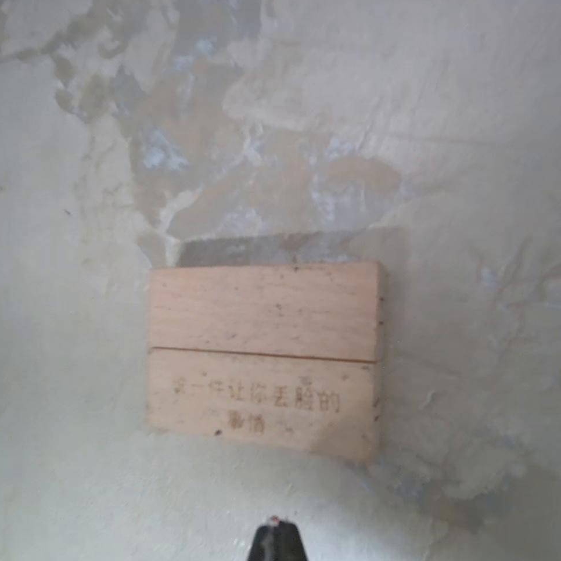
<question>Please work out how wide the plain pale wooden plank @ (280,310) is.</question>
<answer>~2.4 cm</answer>
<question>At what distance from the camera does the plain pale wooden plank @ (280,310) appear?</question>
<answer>~11.2 cm</answer>
